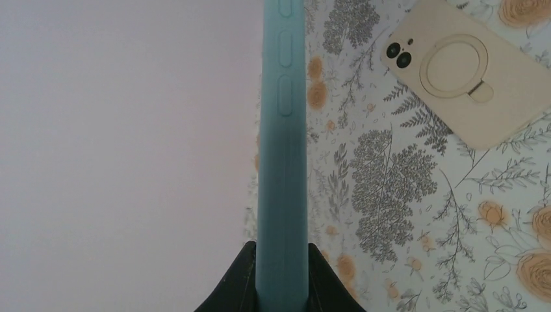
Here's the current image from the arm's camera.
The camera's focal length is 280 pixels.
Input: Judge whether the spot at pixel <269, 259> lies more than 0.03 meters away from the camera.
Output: Yes.
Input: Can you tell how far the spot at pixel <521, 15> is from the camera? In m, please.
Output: 0.224 meters.
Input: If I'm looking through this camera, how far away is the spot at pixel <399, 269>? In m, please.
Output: 0.309 meters.
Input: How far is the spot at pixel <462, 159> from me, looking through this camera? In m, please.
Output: 0.258 meters.
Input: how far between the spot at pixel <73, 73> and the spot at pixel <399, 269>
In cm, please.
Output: 47.1 centimeters.
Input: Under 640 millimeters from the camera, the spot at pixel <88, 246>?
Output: Yes.
